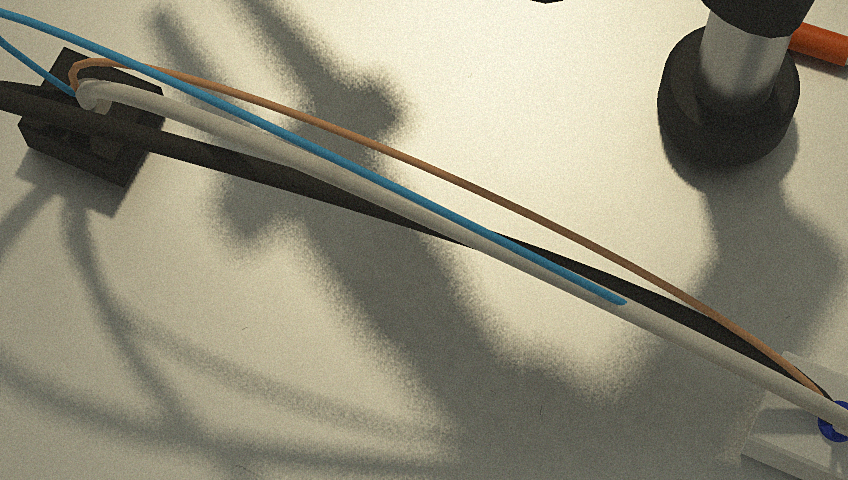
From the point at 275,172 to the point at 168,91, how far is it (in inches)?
7.79

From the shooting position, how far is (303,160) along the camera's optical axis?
0.831m

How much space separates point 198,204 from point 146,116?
0.055 m

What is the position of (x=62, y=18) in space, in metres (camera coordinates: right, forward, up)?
(-0.206, 1.057, 0.126)

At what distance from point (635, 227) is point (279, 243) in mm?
193

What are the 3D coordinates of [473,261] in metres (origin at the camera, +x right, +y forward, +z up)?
(0.027, 1.000, -0.012)

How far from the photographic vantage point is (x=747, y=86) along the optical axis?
960 mm

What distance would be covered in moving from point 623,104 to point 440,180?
11.2cm

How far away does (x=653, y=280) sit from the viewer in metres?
0.886

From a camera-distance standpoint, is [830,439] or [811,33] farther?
[811,33]

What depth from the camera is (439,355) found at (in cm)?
98.1

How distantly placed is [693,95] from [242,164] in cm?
26.9

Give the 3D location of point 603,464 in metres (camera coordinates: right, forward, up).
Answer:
(0.093, 0.958, -0.116)

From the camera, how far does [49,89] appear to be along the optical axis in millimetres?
975

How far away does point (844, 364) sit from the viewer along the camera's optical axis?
0.977m

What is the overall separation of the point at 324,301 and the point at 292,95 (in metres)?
0.124

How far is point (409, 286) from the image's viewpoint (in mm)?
995

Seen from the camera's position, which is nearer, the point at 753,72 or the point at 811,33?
the point at 753,72

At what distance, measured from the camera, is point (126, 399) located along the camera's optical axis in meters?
0.973

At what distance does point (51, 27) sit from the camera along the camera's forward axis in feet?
2.575
